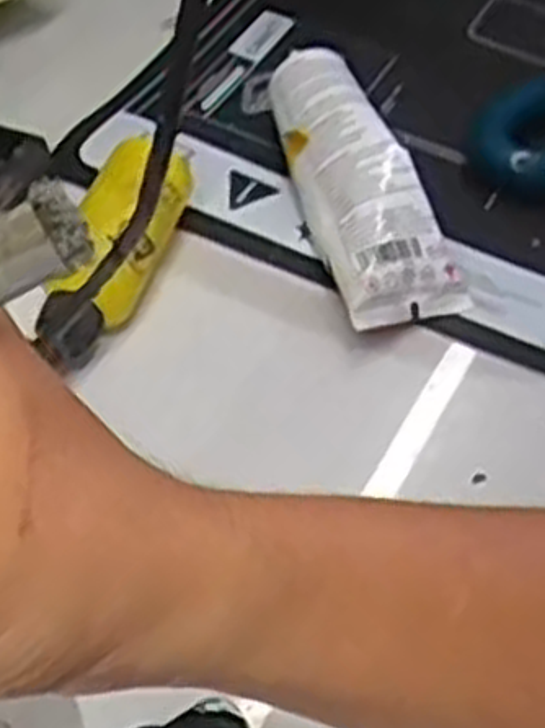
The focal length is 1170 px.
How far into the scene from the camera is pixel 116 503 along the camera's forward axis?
9.70 inches

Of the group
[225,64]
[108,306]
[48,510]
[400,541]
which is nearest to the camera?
[48,510]

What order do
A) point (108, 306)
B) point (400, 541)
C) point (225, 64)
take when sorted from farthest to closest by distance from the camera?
1. point (225, 64)
2. point (108, 306)
3. point (400, 541)

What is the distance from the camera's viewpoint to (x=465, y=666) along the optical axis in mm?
279

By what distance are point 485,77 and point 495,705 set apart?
37.2 centimetres

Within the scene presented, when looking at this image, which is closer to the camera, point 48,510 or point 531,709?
point 48,510

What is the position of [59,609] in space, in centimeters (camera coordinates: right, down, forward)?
(-4.1, 4.8, 23.0)

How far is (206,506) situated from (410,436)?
0.195m

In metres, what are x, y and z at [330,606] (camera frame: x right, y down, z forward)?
(0.013, 0.056, 0.266)

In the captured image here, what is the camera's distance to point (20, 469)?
23.0cm

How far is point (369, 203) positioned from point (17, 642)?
0.983ft

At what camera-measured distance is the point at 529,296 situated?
0.486 metres

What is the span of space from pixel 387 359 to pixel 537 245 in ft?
0.323

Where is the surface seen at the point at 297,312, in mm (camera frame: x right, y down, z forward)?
(11, -21, 481)

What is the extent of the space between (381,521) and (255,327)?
0.206 metres

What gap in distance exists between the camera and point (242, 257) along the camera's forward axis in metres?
0.502

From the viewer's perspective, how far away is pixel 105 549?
238 mm

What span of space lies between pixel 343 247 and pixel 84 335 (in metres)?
0.109

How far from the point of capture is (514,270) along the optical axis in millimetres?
494

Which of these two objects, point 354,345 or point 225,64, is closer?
point 354,345

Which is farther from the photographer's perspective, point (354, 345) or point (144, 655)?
point (354, 345)

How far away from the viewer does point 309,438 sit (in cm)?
45.9

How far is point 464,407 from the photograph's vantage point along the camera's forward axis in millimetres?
448
